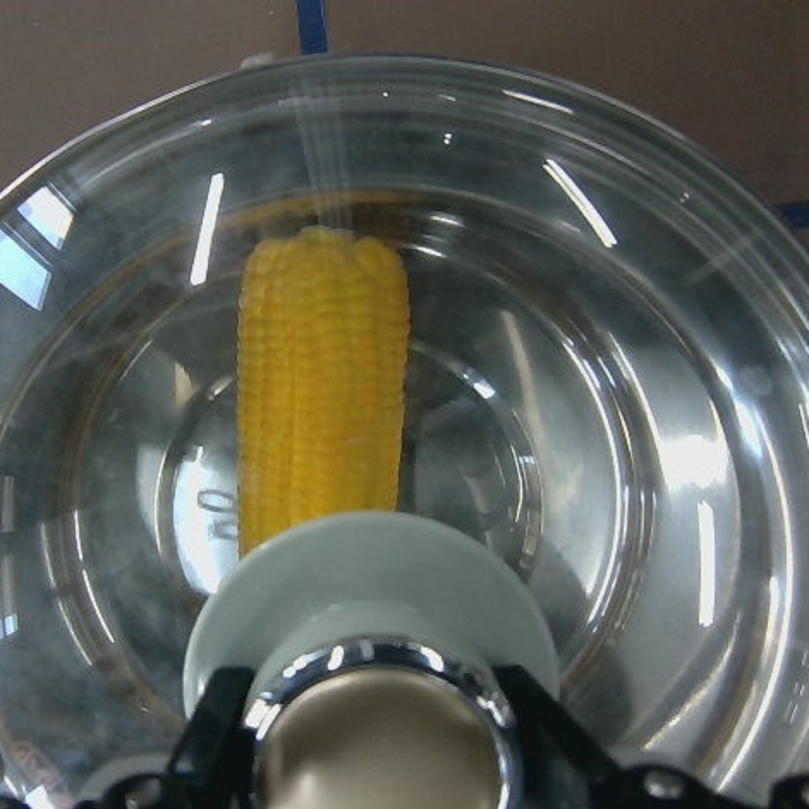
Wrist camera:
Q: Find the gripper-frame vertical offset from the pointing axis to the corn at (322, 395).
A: 5.8 cm up
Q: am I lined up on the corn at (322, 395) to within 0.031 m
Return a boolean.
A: false
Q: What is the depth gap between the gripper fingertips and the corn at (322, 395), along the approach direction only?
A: 6.6 cm
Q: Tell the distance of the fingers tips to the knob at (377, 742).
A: 3.1 cm
